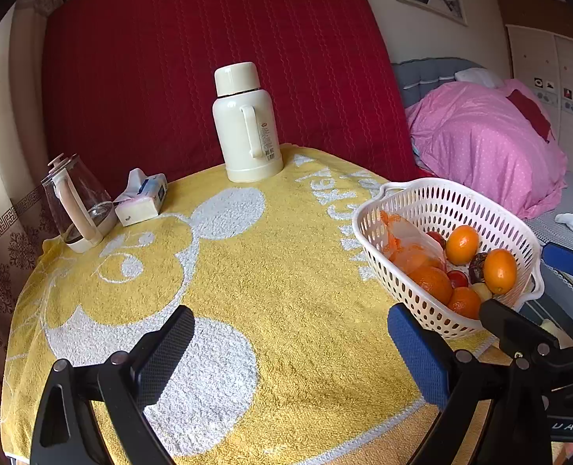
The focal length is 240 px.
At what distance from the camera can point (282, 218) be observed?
0.357 meters

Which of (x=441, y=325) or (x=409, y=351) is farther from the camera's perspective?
(x=441, y=325)

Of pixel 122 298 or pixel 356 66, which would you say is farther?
pixel 356 66

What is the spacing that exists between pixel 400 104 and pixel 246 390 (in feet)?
4.411

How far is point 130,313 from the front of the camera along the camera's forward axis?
0.244 m

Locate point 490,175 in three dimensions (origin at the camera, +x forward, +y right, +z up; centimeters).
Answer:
(74.2, 87.3, 25.0)

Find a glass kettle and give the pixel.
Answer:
[77, 202]

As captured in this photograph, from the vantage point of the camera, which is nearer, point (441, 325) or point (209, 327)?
point (441, 325)

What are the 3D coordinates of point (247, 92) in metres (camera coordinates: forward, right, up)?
(0.402, -0.076, 0.267)

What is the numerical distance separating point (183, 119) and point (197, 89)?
14.0 cm

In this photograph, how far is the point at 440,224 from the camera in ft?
0.832

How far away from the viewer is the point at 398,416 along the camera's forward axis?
119mm

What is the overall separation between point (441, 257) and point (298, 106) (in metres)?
0.955

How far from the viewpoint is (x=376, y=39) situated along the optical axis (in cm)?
91.5

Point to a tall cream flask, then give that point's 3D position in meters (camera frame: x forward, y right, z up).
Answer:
(246, 124), at (0.395, -0.071, 0.192)

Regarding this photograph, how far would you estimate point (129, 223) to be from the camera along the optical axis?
427mm

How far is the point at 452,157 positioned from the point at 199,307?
1.237 m

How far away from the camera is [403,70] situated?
116.8 cm

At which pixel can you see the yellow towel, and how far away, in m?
(285, 285), 0.252 m

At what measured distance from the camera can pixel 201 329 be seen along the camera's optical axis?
218mm
